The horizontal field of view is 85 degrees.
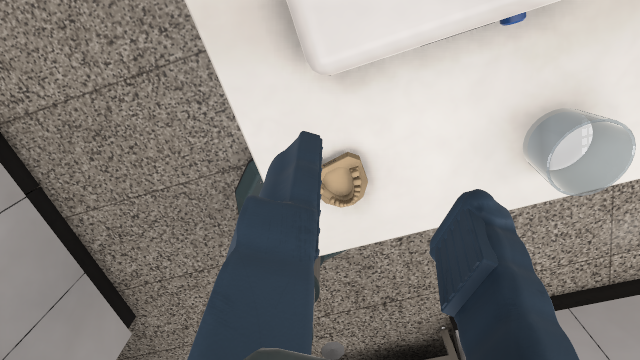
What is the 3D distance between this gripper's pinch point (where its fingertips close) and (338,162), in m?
0.278

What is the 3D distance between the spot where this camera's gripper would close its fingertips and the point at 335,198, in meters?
0.293

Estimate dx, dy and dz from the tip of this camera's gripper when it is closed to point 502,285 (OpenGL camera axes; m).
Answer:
(0.057, -0.036, 0.047)

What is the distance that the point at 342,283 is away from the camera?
1693 mm

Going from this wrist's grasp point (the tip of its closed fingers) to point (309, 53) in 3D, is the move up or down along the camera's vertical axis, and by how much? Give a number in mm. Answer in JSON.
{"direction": "up", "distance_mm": 110}

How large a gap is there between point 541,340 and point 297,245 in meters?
0.064

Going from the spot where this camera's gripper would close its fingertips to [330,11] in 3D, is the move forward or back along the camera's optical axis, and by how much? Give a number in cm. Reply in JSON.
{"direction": "forward", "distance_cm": 14.7}

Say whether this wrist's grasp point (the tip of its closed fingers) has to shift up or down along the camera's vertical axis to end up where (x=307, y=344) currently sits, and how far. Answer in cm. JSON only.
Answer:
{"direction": "down", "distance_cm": 3.4}

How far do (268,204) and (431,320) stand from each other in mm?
1922

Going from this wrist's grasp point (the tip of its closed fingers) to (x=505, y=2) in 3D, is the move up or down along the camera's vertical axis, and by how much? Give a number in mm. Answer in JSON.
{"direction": "up", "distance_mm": 143}

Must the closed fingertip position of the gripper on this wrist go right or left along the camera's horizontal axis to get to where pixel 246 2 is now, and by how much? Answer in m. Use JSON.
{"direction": "left", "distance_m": 0.074}

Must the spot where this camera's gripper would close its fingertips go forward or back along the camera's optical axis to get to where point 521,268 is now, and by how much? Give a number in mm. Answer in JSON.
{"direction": "back", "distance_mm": 39}

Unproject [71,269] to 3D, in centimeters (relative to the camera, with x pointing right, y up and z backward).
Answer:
(-106.0, -38.2, -149.2)

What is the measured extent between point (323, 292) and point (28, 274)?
120.1cm

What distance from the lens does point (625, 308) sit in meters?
1.479

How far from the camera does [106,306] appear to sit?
161.2 cm

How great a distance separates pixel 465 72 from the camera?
0.392 metres

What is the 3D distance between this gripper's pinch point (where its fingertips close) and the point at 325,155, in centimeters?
29.1

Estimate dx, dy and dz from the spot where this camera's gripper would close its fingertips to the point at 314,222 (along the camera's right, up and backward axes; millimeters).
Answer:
(1, -16, 60)

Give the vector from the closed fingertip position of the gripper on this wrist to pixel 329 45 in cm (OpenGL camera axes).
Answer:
(1.1, 11.4, -15.8)
